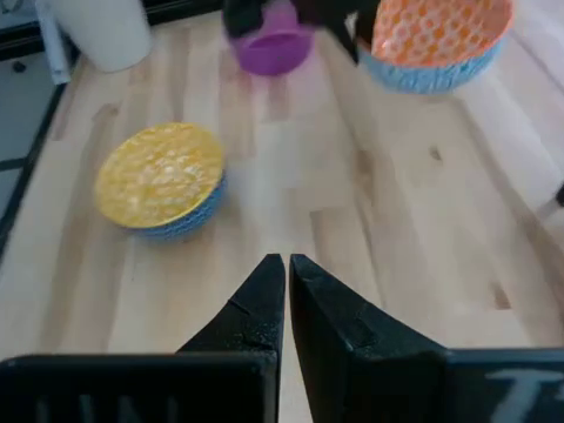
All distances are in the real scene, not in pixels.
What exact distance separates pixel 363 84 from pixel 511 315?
0.939 ft

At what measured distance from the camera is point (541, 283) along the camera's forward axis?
0.960 ft

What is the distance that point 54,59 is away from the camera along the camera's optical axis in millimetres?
544

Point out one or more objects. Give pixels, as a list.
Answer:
- bowl (435, 42)

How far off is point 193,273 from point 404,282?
177 mm

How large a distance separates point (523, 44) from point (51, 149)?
1.883 feet

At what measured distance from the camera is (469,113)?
1.316 ft

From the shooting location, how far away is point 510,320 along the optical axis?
0.921 feet

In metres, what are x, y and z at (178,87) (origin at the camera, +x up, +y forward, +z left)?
(0.164, 0.500, 0.138)

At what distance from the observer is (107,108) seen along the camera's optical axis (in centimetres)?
49.6

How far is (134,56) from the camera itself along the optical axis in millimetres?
541

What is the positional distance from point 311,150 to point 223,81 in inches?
6.91

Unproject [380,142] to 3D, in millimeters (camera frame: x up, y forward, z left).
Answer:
(69, 394, -98)

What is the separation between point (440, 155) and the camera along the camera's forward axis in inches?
14.72

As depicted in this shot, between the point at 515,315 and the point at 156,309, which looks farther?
the point at 156,309

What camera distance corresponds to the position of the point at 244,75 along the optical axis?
494 millimetres

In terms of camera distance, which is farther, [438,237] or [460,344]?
[438,237]

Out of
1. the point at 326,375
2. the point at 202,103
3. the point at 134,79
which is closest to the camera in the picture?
the point at 326,375
